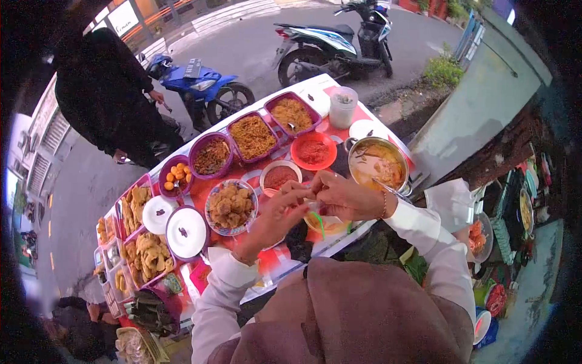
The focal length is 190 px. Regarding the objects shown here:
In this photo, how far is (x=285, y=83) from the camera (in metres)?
1.63

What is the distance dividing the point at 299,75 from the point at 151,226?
5.480 feet

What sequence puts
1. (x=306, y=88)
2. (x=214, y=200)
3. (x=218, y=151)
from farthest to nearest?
(x=306, y=88) → (x=218, y=151) → (x=214, y=200)

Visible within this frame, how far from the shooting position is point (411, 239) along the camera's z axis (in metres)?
0.30

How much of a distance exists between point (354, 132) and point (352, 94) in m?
0.22

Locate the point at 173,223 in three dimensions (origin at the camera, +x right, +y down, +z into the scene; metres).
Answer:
(-0.512, 0.152, 0.661)

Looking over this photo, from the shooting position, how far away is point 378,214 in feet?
0.97

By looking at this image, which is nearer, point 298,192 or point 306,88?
point 298,192

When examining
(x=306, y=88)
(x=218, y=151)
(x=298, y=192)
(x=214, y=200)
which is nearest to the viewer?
(x=298, y=192)

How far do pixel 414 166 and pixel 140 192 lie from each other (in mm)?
1388

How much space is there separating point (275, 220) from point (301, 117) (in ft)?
2.20

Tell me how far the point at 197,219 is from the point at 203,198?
14.5cm

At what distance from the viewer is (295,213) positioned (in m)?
0.31

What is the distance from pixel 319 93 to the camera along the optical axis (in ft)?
2.90

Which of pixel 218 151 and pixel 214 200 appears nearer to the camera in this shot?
pixel 214 200

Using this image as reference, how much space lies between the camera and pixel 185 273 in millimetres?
660

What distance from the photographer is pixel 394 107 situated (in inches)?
74.11

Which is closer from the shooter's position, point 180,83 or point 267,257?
point 267,257

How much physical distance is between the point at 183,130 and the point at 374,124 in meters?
1.52

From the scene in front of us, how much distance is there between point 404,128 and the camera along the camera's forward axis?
2139 mm

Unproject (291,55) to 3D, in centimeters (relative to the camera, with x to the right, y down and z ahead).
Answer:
(-2.3, -122.8, 141.4)

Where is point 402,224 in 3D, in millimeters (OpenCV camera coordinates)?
(202, 67, 298)

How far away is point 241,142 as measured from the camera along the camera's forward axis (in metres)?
0.82
